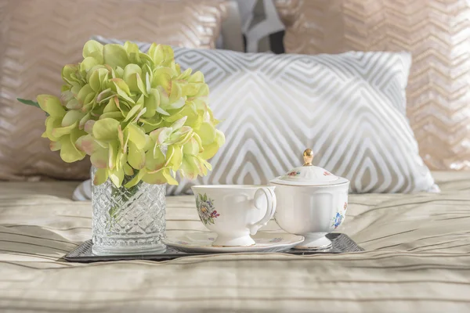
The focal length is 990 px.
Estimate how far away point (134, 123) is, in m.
0.99
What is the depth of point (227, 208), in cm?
103.1
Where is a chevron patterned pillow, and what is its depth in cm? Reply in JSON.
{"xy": [309, 117], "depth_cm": 146.2}
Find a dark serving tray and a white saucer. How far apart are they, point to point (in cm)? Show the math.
Dark serving tray: at (175, 253), depth ≈ 101.0 cm
White saucer: at (210, 236), depth ≈ 110.4 cm
Gap across the image ≈ 3.5 cm
Depth gap = 110.4 - 101.0 = 9.4 cm
Total distance = √(gap across the image² + depth gap²) = √(3.5² + 9.4²) = 10.0 cm
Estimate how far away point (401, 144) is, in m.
1.48
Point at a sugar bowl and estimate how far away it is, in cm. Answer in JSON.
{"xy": [310, 203], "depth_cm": 106.8}
